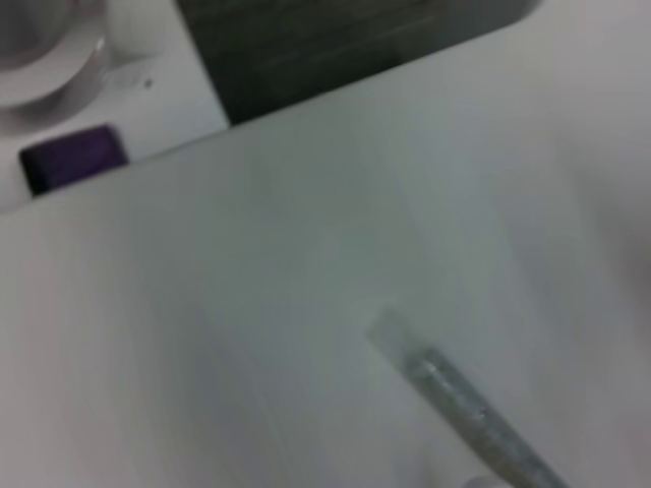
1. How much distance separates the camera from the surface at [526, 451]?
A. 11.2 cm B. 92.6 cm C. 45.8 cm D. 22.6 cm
D
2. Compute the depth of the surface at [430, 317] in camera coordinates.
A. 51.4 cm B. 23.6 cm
B
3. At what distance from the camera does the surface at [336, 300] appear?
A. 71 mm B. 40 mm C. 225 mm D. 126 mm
C
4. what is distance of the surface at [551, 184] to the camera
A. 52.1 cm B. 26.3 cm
B
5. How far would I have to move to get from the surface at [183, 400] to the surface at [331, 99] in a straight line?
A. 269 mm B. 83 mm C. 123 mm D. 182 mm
C
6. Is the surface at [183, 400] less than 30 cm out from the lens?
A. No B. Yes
B
